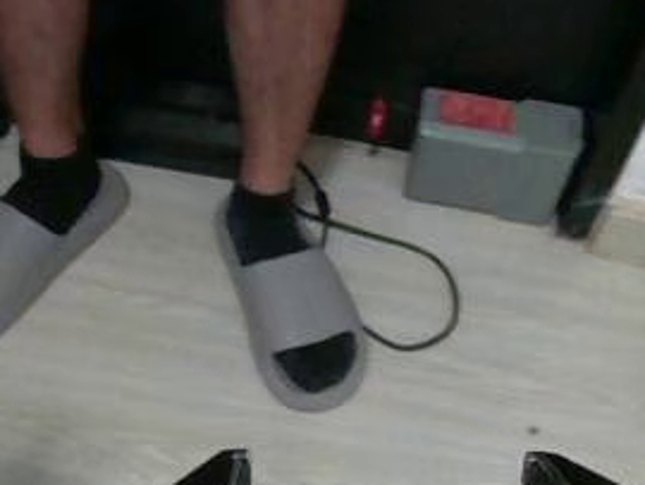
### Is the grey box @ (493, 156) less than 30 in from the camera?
nope

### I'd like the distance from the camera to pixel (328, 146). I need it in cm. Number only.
118.7

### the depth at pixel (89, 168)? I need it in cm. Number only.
101.4

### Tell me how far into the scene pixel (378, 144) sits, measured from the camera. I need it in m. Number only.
1.172

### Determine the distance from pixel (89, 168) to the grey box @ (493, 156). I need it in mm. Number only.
422

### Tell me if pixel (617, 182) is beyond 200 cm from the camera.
nope

